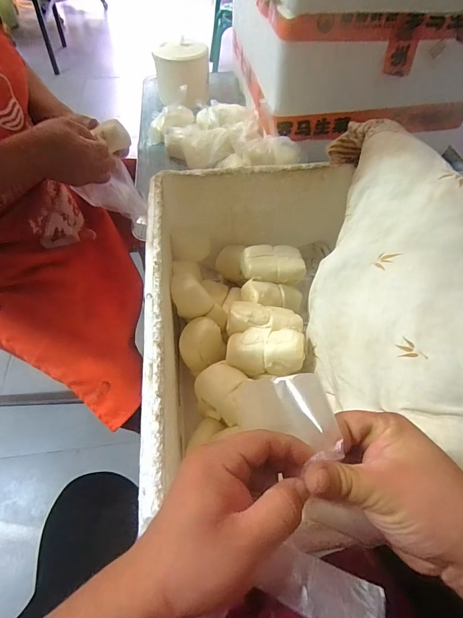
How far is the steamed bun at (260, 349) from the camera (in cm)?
50.4
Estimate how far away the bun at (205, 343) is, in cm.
54.2
